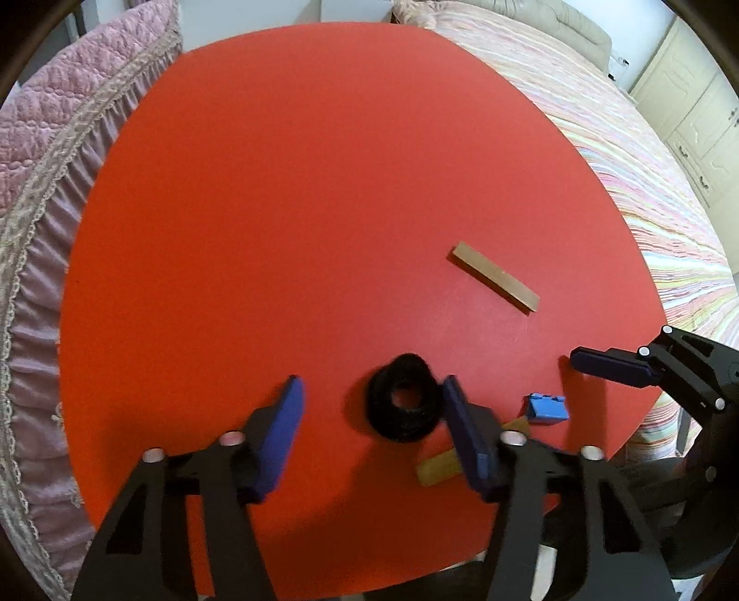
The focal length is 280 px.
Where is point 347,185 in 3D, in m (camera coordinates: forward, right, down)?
(0.165, -0.016, -0.080)

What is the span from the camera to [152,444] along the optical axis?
10.2 cm

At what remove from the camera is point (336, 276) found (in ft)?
0.471

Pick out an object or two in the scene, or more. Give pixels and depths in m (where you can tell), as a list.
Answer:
- black hair tie [403, 403]
- red counter [323, 194]: 0.161 m

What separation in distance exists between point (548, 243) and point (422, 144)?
0.393 feet

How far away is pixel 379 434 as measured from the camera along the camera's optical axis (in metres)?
0.119

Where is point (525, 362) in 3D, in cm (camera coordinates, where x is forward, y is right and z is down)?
(14.0, 8.5, 2.7)

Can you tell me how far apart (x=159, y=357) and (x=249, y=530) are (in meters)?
0.115

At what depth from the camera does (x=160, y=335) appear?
0.121 metres

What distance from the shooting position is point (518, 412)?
0.428 feet

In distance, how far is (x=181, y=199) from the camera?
15.0 cm

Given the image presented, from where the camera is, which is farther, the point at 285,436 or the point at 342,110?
the point at 342,110

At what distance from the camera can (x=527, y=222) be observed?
0.176 metres

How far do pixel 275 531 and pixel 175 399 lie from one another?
8.1 cm

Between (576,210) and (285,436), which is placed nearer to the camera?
(285,436)

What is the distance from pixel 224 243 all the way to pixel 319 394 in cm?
9.9

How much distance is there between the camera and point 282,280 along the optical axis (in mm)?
140

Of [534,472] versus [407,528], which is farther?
[407,528]
